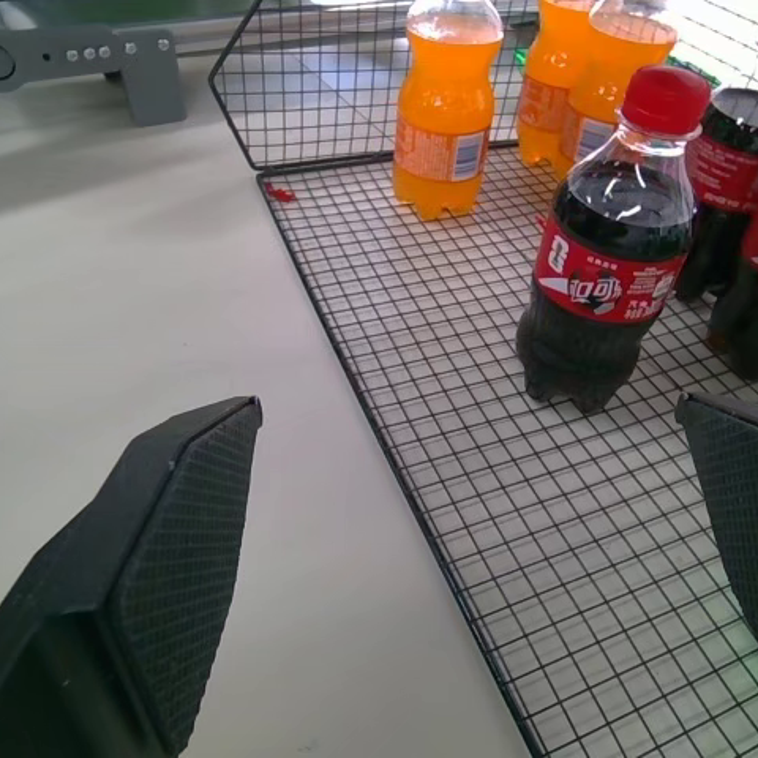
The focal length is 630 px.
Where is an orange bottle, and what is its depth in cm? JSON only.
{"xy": [455, 35], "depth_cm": 35.4}
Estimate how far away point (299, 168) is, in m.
0.462
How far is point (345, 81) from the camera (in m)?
0.586
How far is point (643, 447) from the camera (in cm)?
30.5
